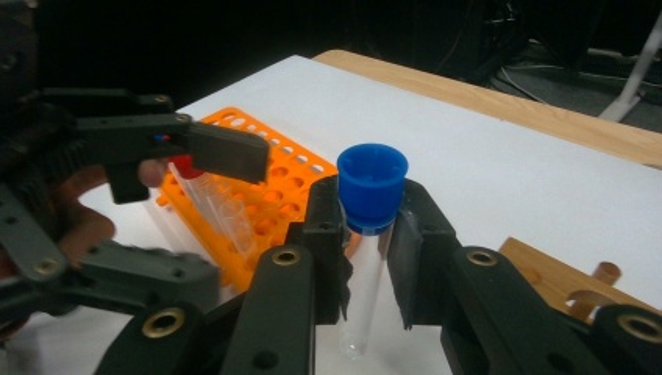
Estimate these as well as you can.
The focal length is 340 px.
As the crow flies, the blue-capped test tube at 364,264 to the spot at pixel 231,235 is six inches.
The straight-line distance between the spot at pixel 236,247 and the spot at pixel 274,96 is fourteen inches.
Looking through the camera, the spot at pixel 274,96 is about twenty-one inches away.
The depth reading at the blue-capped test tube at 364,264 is four inches.
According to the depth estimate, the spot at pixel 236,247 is nine inches from the camera.
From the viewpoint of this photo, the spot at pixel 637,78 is fifty-one inches away.
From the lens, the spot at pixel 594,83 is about sixty-three inches away.
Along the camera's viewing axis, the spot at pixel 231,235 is nine inches out.
